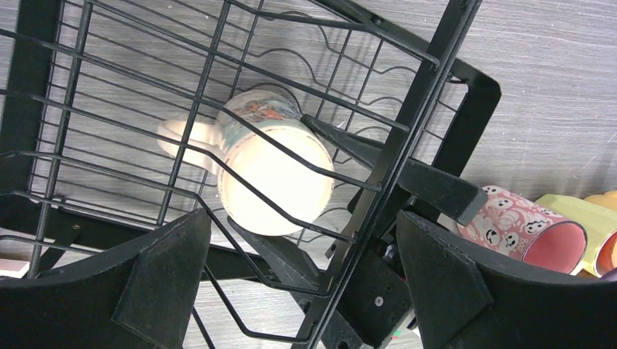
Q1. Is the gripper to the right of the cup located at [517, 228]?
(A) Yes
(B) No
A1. (B)

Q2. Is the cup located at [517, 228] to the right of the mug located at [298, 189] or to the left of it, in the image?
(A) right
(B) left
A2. (A)

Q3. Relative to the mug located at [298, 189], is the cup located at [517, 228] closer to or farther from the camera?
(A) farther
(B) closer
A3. (A)

